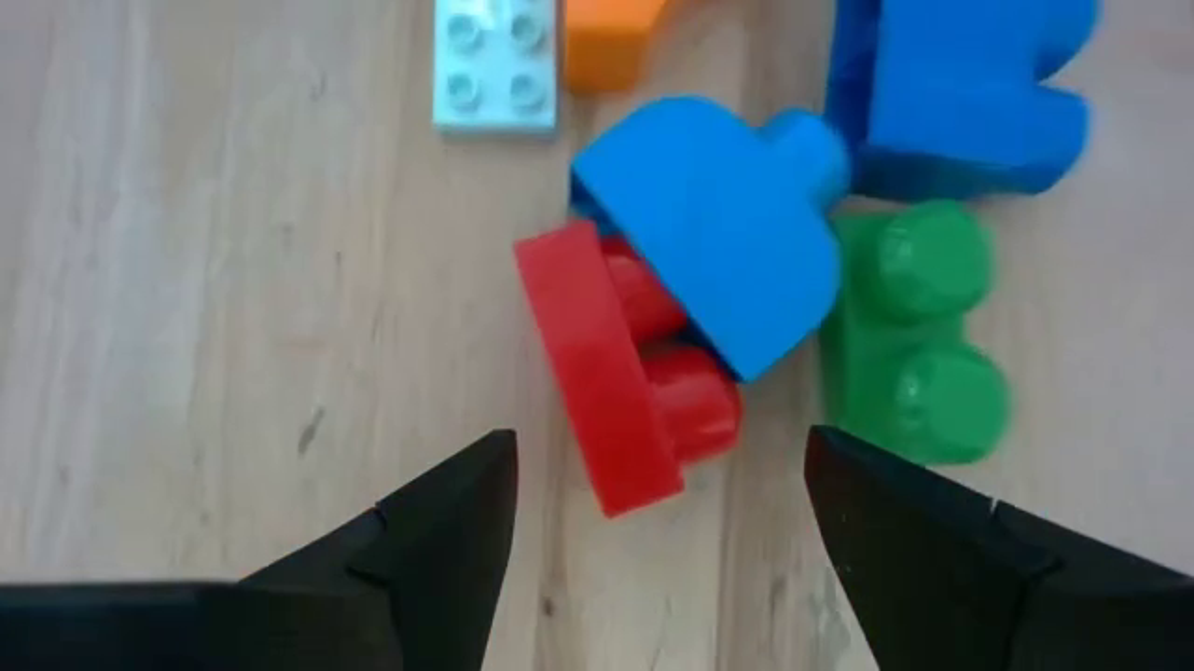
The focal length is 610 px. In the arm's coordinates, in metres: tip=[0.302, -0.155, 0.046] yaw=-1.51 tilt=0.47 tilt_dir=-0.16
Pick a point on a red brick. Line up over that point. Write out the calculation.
Red brick: pixel (625, 381)
Spot straight below the gripper: (639, 441)
Error right in the image ≈ -0.003 m
Error up in the image ≈ 0.013 m
Image right, in the arm's axes = (cos(yaw), sin(yaw)) = (cos(-1.51), sin(-1.51)) = (0.061, -0.998)
Image up, in the arm's axes = (-sin(yaw), cos(yaw)) = (0.998, 0.061)
Move = error right * image right + error up * image up = -0.003 * (0.061, -0.998) + 0.013 * (0.998, 0.061) = (0.013, 0.004) m
New position = tip + move = (0.302, -0.155) + (0.013, 0.004) = (0.315, -0.151) m
Distance to move = sqrt(0.013^2 + 0.004^2) = 0.014 m
Lined up to begin with (within 0.02 m)? 0.014 < 0.02, so yes
